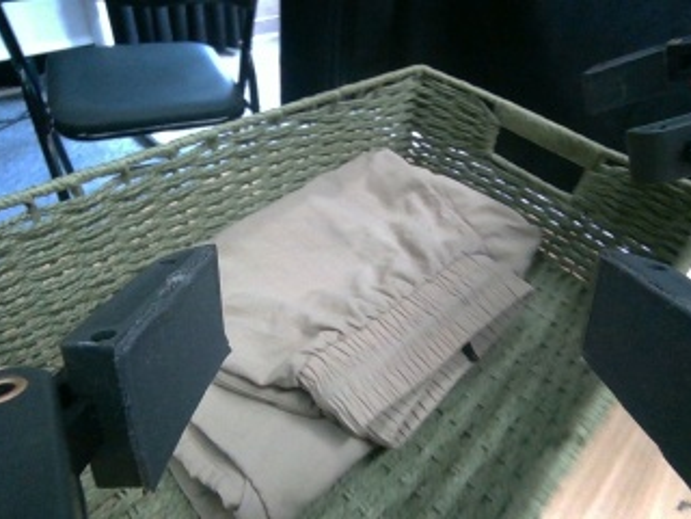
If you measured straight from the garment at (357,293) to pixel (482,130) with a ruler, what would you get, in centimetres? Reply in plain English. Roughly 18.6 centimeters in a straight line.
Which is the closer of the two, the basket at (65,241) or pixel (577,256)? Reply in plain English. The basket at (65,241) sits closer.
